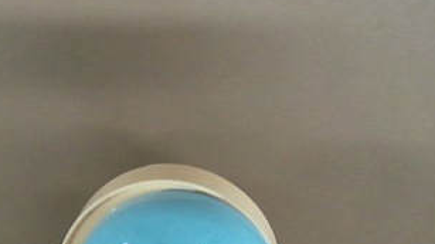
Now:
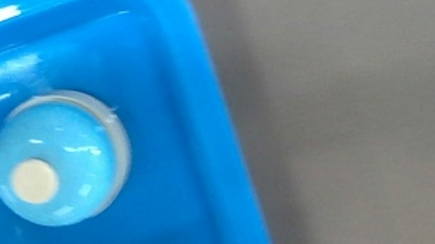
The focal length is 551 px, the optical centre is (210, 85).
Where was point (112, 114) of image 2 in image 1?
out of view
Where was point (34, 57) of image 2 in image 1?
out of view
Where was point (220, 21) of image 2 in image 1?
out of view
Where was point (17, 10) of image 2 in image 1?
out of view
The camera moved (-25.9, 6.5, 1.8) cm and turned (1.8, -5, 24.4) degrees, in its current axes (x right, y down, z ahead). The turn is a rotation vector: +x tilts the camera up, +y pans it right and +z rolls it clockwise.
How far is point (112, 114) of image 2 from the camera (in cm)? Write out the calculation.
Match in image 1: out of view, so can't triangulate
Estimated depth ~ 26.6 cm
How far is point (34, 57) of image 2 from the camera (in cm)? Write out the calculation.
Match in image 1: out of view, so can't triangulate
Estimated depth ~ 26.7 cm
